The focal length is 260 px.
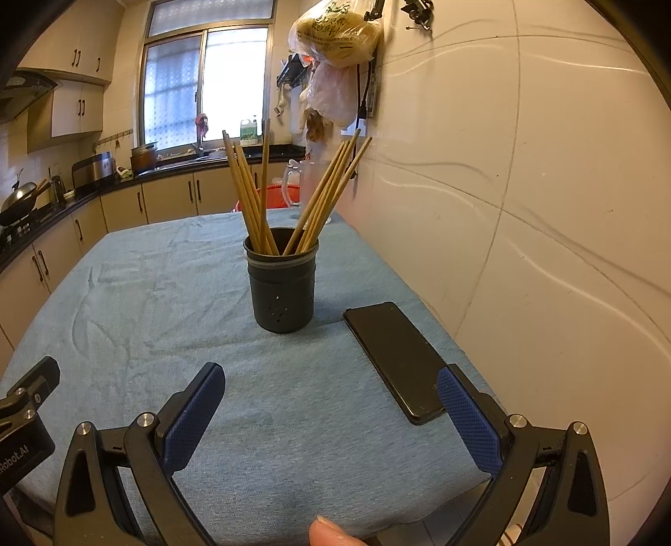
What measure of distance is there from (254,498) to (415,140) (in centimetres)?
62.8

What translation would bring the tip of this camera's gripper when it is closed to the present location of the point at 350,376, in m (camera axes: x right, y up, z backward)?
(0.020, -0.049, -0.118)

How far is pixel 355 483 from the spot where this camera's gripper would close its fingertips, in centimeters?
11.5

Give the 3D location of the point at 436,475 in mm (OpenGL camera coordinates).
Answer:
(87, -151, -157)

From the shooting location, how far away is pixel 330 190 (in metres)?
0.272

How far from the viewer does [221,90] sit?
58.89 inches

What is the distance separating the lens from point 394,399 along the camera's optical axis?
0.740 ft

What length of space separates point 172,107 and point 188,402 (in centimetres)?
244.6

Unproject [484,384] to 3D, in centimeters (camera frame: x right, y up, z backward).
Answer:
(17.2, -10.4, -23.5)

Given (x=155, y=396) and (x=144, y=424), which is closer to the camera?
(x=144, y=424)

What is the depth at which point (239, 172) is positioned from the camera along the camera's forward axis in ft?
0.839

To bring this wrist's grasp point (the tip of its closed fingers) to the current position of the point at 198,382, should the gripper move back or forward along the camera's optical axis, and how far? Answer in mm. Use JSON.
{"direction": "back", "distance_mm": 43}

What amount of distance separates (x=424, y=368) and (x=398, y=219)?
43.8cm

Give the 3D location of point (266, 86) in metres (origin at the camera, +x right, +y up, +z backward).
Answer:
(-0.513, 1.650, -1.552)

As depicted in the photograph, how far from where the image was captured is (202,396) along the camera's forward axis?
0.084 m

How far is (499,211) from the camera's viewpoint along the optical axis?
313mm

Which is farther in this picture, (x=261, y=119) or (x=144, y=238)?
(x=261, y=119)

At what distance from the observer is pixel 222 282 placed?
37.4 centimetres

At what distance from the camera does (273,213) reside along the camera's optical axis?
65.3 cm

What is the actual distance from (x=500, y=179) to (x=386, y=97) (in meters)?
0.420

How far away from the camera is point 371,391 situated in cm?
23.3

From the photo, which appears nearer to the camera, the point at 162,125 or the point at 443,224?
the point at 443,224

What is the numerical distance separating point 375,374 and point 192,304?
257 mm

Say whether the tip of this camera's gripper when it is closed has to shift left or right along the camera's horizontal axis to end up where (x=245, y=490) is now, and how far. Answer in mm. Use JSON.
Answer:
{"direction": "left", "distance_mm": 65}

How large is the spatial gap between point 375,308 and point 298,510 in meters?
0.248

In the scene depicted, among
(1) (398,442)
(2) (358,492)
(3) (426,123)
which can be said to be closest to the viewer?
(2) (358,492)

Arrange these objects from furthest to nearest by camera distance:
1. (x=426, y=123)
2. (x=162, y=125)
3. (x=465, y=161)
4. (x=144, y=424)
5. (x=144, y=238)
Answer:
(x=162, y=125), (x=144, y=238), (x=426, y=123), (x=465, y=161), (x=144, y=424)
